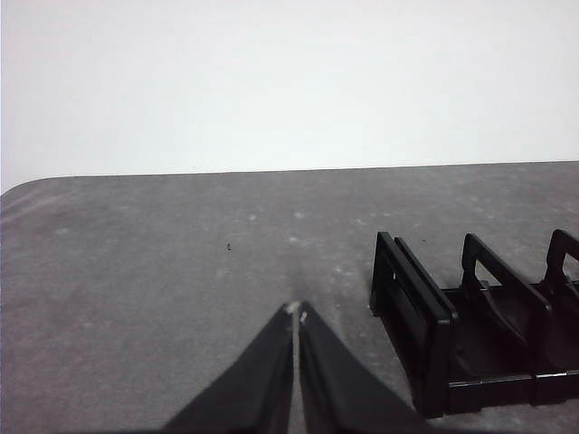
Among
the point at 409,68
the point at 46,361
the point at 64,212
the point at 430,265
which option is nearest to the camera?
the point at 46,361

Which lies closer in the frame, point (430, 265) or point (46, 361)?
point (46, 361)

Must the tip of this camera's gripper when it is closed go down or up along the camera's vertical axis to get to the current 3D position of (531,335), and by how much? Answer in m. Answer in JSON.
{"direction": "down", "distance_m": 0.050}

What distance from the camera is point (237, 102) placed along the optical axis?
0.694m

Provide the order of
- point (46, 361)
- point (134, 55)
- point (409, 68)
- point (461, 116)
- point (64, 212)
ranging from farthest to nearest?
point (461, 116)
point (409, 68)
point (134, 55)
point (64, 212)
point (46, 361)

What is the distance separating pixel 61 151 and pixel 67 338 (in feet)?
1.529

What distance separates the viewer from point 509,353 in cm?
30.9

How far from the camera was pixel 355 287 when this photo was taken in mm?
408

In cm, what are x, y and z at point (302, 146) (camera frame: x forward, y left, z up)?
(73.6, -1.1, 12.7)

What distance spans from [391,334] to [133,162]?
1.832ft

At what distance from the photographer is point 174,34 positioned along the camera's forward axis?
64.3cm

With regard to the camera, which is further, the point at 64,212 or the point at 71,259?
the point at 64,212

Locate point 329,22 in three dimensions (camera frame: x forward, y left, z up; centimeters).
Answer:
(65.7, -5.3, 31.2)

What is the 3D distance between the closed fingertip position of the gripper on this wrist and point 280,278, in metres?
0.303

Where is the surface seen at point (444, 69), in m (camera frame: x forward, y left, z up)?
(0.705, -0.253, 0.254)

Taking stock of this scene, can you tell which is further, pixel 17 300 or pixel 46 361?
pixel 17 300

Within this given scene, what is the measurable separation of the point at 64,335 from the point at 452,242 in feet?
1.371

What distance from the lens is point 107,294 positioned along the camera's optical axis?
1.305 feet

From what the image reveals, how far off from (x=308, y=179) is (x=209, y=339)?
1.363ft

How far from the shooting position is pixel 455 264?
45.2 cm

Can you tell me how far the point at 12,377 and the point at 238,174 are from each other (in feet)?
1.578

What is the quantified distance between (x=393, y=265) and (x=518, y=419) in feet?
0.417

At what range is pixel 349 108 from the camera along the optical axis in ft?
2.351

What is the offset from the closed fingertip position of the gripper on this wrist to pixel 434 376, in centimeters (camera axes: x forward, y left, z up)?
(13.4, -8.5, -7.0)

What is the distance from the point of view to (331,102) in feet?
2.326

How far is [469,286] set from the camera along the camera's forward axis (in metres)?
0.362

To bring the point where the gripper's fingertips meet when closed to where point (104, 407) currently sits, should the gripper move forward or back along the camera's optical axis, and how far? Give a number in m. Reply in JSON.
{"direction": "forward", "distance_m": 0.155}
